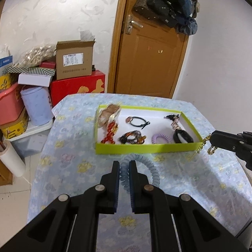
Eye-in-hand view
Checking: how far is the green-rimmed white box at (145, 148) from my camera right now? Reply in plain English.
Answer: The range from the camera to the green-rimmed white box at (145, 148) is 9.8 inches.
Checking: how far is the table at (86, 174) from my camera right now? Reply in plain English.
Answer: The range from the camera to the table at (86, 174) is 8.0 inches.
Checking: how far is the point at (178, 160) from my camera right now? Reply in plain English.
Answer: The range from the camera to the point at (178, 160) is 10.2 inches.
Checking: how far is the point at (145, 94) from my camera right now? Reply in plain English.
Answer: The range from the camera to the point at (145, 94) is 50.8 inches.
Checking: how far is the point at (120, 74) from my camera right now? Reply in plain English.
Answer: The range from the camera to the point at (120, 74) is 39.1 inches.
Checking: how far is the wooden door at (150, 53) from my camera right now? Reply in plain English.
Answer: The range from the camera to the wooden door at (150, 53) is 39.0 inches.
